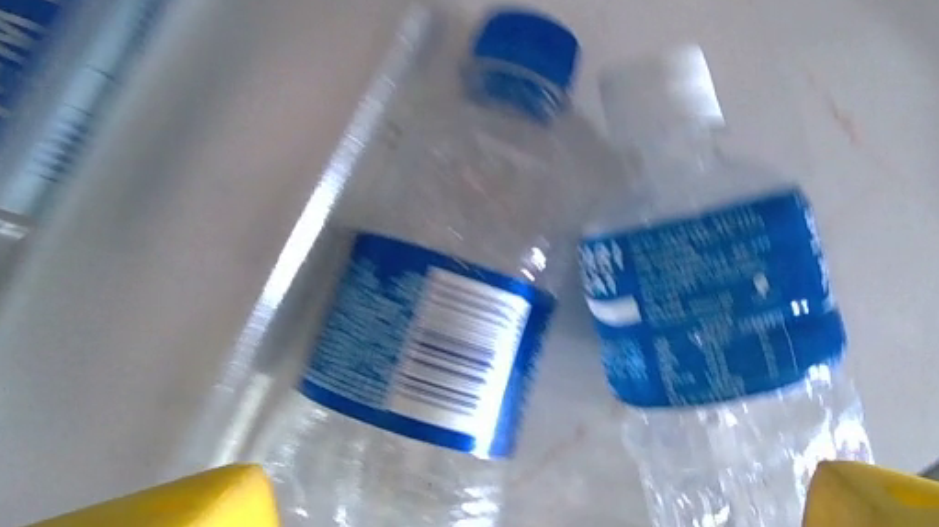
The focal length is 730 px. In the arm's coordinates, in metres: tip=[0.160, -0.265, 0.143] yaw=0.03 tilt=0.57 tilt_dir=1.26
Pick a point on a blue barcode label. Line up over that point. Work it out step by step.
Blue barcode label: at (430, 338)
Going straight down, the gripper lands at: (474, 414)
Error right in the image ≈ -0.009 m
Error up in the image ≈ 0.017 m
Image right, in the arm's axes = (cos(yaw), sin(yaw)) = (cos(0.03), sin(0.03)) = (1.000, 0.030)
Image up, in the arm's axes = (-sin(yaw), cos(yaw)) = (-0.030, 1.000)
Move = error right × image right + error up × image up = -0.009 × (1.000, 0.030) + 0.017 × (-0.030, 1.000) = (-0.010, 0.017) m
Goal = tip + move = (0.160, -0.265) + (-0.010, 0.017) = (0.150, -0.248) m
Distance to move = √((-0.010)² + 0.017²) = 0.01972 m
Lined up already (within 0.02 m)? 0.01972 < 0.02, so yes
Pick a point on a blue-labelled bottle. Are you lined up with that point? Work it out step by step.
Blue-labelled bottle: at (704, 278)
Going straight down, the gripper lands at: (474, 414)
Error right in the image ≈ 0.054 m
Error up in the image ≈ 0.029 m
Image right, in the arm's axes = (cos(yaw), sin(yaw)) = (cos(0.03), sin(0.03)) = (1.000, 0.030)
Image up, in the arm's axes = (-sin(yaw), cos(yaw)) = (-0.030, 1.000)
Move = error right × image right + error up × image up = 0.054 × (1.000, 0.030) + 0.029 × (-0.030, 1.000) = (0.053, 0.031) m
Goal = tip + move = (0.160, -0.265) + (0.053, 0.031) = (0.213, -0.234) m
Distance to move = √(0.053² + 0.031²) = 0.061 m
Lined up (within 0.02 m)? 0.061 ≥ 0.02, so no
